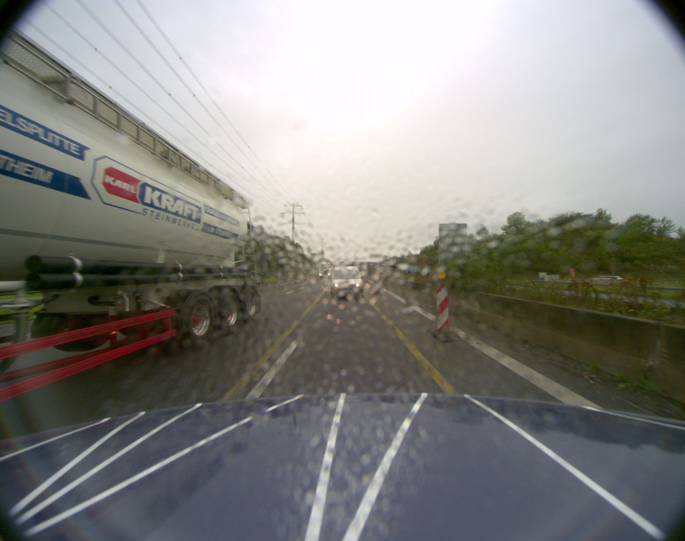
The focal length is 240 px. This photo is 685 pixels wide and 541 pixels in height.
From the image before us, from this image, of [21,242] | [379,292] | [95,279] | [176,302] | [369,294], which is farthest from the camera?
[369,294]

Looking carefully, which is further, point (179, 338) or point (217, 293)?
point (217, 293)

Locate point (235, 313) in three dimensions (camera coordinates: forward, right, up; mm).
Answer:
(6195, -2800, -1029)

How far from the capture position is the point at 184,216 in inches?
167

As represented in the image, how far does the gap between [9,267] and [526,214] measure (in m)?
92.7

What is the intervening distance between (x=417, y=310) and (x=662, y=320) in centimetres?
606

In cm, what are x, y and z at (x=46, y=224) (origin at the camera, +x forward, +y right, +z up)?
(233, -288, 47)

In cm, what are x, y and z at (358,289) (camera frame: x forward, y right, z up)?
(1286, 78, -86)

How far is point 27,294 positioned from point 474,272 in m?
8.89

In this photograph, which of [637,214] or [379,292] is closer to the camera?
[379,292]

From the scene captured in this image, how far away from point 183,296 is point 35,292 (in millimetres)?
2482

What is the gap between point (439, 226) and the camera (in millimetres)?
10918

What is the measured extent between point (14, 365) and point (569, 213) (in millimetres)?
104098

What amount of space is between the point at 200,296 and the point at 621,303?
878 centimetres

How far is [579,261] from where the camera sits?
51685mm

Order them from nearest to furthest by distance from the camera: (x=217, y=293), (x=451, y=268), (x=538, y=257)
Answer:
(x=217, y=293)
(x=451, y=268)
(x=538, y=257)

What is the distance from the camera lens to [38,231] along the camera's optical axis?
7.51 ft

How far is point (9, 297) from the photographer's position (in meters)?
2.48

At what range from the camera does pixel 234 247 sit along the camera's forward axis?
6.19 metres

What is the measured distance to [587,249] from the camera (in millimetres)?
56222

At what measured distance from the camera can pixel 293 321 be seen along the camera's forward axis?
8.08 m

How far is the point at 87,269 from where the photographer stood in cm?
290

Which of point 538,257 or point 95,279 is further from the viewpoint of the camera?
point 538,257
